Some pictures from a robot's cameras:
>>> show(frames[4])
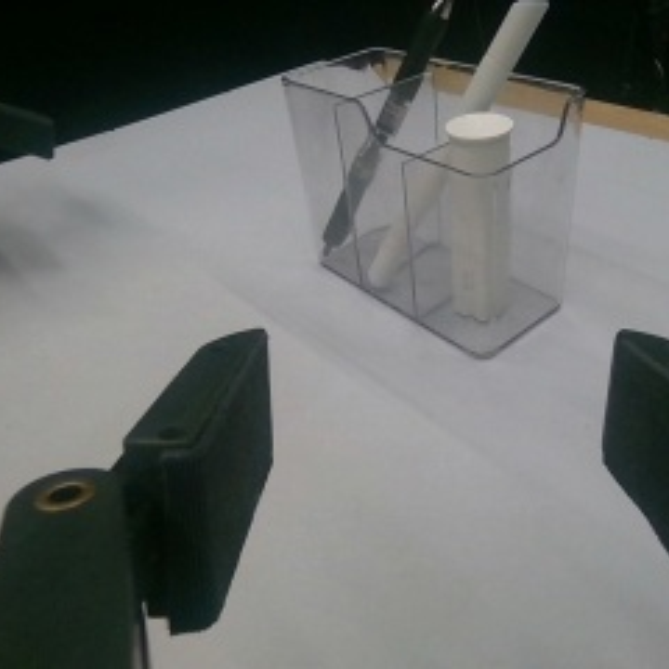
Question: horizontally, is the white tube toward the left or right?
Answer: right

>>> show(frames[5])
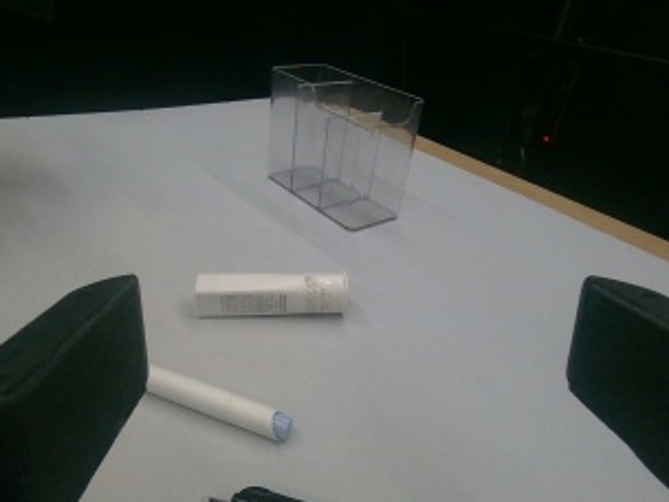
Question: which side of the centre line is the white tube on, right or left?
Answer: left

